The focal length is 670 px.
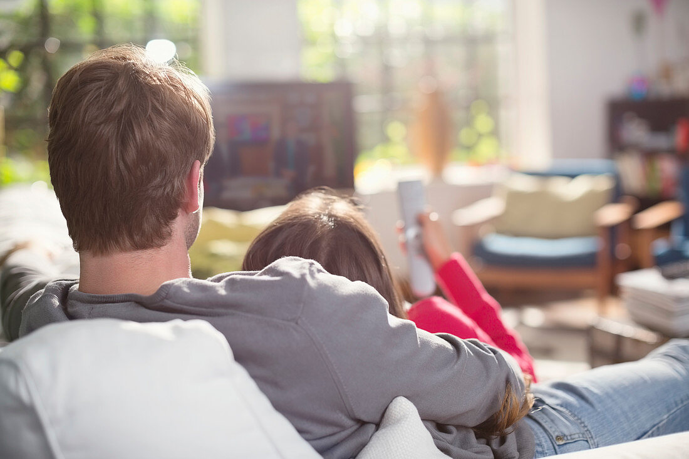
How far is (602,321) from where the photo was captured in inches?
89.6

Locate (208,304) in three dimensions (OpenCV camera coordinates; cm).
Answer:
(-17, 9, 85)

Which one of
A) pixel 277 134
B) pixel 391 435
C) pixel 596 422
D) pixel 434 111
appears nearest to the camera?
pixel 391 435

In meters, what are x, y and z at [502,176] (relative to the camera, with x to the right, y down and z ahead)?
(1.22, -0.41, 5.16)

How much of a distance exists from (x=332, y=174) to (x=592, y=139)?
13.1 feet

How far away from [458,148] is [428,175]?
809 millimetres

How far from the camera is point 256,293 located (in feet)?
2.75

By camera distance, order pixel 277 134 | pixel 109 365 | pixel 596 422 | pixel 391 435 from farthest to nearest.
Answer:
pixel 277 134 → pixel 596 422 → pixel 391 435 → pixel 109 365

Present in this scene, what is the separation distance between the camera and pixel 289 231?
1130 millimetres

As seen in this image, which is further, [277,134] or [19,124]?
[19,124]

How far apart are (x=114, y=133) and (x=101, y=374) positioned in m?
0.33

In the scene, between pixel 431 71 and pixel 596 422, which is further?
pixel 431 71

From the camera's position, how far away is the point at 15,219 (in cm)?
235

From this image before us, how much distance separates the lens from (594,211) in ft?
13.4

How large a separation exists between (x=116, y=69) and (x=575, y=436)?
0.96 meters

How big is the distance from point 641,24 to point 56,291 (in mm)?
5421

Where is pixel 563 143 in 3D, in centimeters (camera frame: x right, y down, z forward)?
(179, -70, 548)

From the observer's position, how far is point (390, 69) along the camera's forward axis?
18.1 feet

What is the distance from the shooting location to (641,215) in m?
4.19

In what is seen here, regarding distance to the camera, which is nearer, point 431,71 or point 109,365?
point 109,365

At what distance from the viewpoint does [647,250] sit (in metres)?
3.91

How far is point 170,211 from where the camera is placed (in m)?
0.92

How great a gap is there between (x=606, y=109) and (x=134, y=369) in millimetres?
5452
